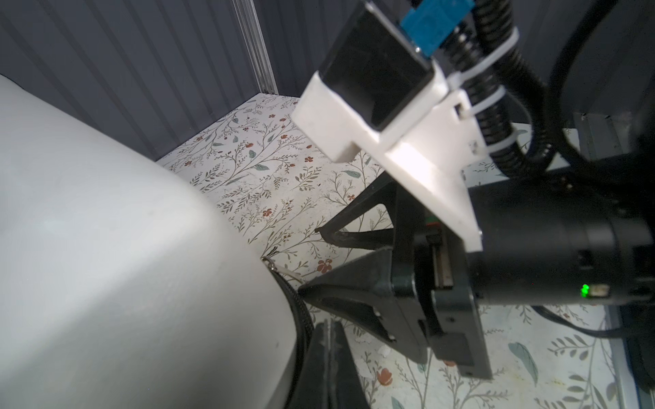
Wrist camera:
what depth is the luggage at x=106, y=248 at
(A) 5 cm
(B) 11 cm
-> (A)
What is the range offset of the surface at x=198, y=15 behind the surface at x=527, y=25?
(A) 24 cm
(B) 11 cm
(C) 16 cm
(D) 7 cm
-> (C)
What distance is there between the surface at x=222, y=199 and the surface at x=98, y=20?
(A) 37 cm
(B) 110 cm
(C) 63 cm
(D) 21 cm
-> (A)
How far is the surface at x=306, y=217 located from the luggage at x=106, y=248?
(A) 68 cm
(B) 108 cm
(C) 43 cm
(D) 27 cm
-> (D)
